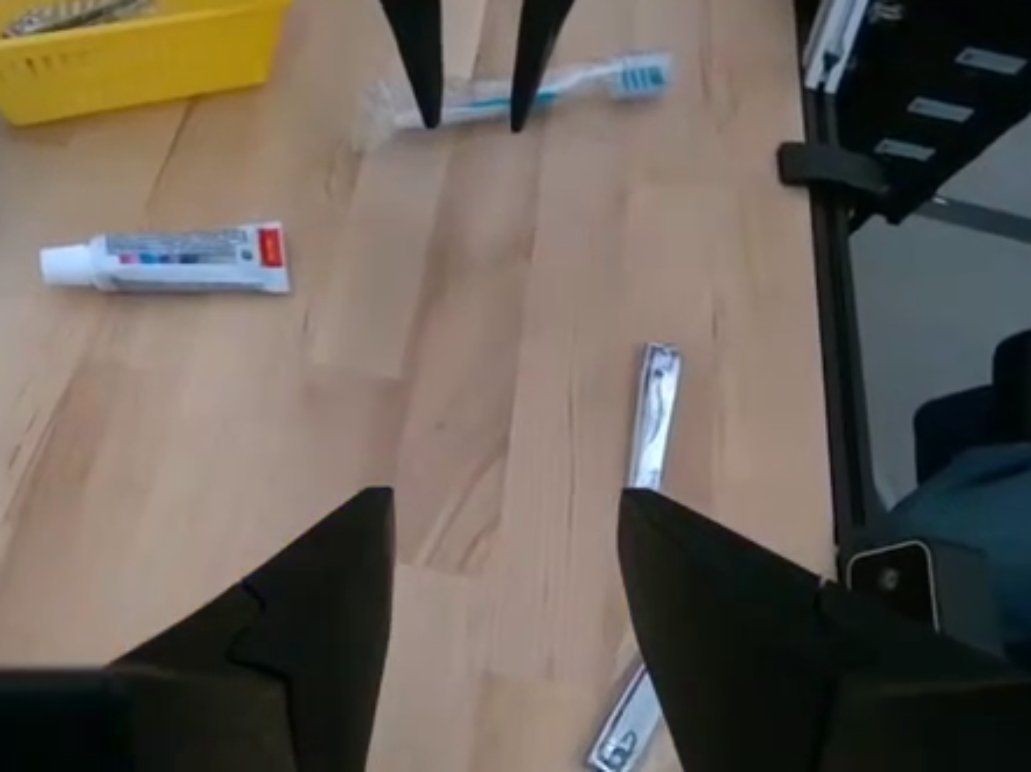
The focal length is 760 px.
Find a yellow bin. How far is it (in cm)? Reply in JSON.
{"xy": [194, 50], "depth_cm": 35.2}
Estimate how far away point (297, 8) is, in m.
0.421
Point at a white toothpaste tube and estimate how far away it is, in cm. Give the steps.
Location: (227, 260)
Endpoints: (40, 257), (283, 257)
Size in the image = 283 - 40 = 243 px
Physical size: about 10.0 cm
Depth = focal length * physical size / size in the image = 760 * 10.0 / 243 = 31.3 cm
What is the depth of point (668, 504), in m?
0.097
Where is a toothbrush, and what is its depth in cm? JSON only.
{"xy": [635, 78], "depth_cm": 41.2}
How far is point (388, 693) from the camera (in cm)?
27.9
